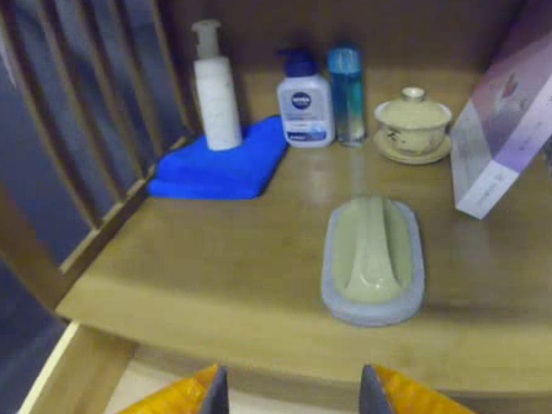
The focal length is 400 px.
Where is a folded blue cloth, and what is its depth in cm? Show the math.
Location: (218, 166)
Endpoints: (148, 188), (285, 150)
Size in the image = √((285 - 148)² + (188 - 150)²) = 142 px
True size ≈ 16.4 cm
Depth = focal length × true size / size in the image = 400 × 16.4 / 142 = 46.2 cm
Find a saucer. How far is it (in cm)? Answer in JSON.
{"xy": [403, 159], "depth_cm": 41.2}
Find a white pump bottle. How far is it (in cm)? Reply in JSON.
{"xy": [215, 86], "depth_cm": 43.3}
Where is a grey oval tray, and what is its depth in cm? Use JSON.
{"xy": [372, 259], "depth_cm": 25.6}
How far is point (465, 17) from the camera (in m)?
0.35
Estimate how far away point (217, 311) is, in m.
0.29
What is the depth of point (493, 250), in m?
0.30
